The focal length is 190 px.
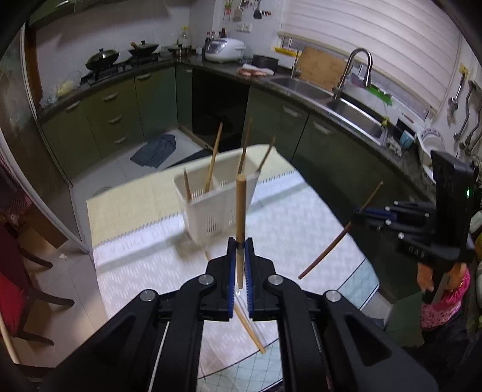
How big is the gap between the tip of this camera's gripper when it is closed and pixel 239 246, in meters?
0.01

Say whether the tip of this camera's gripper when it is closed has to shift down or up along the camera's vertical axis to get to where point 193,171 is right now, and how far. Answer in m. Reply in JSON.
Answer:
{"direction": "up", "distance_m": 0.079}

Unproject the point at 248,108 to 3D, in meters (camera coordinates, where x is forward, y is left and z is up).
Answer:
(1.051, -0.055, 0.557)

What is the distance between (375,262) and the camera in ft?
2.97

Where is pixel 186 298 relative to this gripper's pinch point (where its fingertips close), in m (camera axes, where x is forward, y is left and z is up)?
(-0.063, 0.022, -0.007)

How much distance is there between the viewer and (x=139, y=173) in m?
1.41

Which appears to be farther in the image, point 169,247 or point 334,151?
point 334,151

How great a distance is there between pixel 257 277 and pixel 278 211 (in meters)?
0.38

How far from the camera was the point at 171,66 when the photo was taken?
1241 millimetres

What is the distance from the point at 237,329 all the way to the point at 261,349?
0.06 m

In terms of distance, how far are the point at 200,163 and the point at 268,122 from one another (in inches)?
25.55

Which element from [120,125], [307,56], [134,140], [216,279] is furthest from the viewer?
[134,140]

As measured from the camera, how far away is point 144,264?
0.33m

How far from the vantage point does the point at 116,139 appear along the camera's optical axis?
1349mm

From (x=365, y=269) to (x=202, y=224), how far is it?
0.42 metres

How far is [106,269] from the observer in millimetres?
305

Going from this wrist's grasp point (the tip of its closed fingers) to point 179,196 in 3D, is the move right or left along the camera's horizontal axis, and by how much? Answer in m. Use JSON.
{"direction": "left", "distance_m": 0.087}

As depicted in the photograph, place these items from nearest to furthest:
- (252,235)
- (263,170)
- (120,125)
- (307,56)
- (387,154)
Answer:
(252,235) < (263,170) < (387,154) < (307,56) < (120,125)

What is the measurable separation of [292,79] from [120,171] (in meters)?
1.59

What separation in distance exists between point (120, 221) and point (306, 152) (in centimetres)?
90.7

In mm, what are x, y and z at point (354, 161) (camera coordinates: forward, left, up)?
(749, -548, 174)

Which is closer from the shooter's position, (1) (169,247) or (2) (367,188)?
(1) (169,247)

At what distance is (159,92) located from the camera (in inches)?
53.30

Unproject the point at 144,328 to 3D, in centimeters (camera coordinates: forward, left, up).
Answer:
(4.6, 3.2, -4.4)

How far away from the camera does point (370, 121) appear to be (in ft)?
2.88

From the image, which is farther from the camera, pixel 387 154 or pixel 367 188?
pixel 367 188

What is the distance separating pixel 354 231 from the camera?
0.94 metres
